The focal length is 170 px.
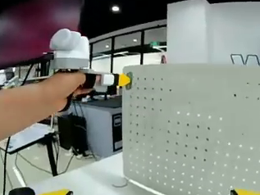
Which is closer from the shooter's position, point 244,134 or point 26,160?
point 244,134

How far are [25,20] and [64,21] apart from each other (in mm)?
255

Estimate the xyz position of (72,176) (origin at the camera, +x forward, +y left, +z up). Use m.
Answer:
(0.548, 0.212, -0.274)

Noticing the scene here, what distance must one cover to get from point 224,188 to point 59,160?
2431 mm

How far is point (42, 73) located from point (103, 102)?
77.48 inches

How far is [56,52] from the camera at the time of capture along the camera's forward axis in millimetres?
286

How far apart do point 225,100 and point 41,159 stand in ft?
8.954

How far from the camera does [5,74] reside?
15.246 feet

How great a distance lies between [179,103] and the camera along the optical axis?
0.393 meters

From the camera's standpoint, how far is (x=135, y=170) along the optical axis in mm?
510

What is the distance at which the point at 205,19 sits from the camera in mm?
2343

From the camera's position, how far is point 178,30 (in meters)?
2.674

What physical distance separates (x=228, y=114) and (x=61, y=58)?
13.26 inches

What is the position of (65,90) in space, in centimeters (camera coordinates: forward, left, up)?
(29.1, 11.4, 1.4)

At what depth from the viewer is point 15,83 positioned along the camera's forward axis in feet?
12.556

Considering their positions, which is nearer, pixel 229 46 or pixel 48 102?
pixel 48 102

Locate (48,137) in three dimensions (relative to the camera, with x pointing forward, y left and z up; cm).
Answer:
(68.6, 35.9, -16.5)

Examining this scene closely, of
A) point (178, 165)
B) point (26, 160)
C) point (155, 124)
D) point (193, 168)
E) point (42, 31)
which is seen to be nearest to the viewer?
point (193, 168)

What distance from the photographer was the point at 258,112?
26.6cm

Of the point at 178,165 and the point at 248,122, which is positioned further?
the point at 178,165

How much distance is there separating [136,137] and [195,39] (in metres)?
2.451

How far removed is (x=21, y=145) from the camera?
0.553 metres

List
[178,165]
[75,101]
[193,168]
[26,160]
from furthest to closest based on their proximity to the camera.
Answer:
[75,101], [26,160], [178,165], [193,168]
